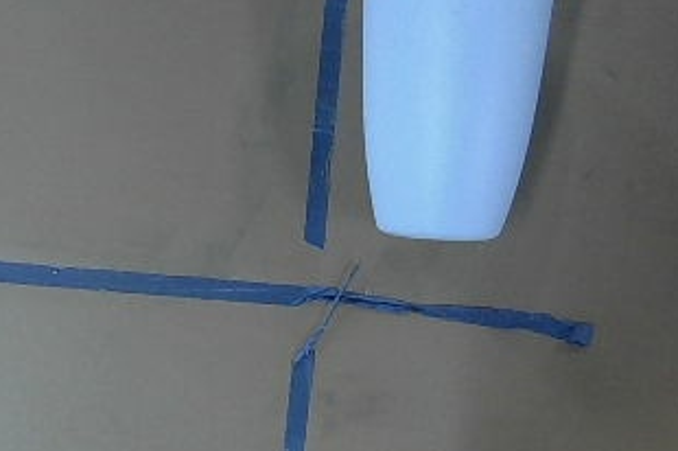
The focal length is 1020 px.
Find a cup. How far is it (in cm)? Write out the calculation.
Location: (451, 31)
Edges: (364, 101), (536, 101)
Span in the image = 536 − 364 = 172 px
Physical span ≈ 7.0 cm
Depth = focal length × physical span / span in the image = 1020 × 7.0 / 172 = 41.5 cm
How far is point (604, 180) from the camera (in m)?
0.473
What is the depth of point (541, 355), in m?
0.482
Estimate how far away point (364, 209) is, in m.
0.474
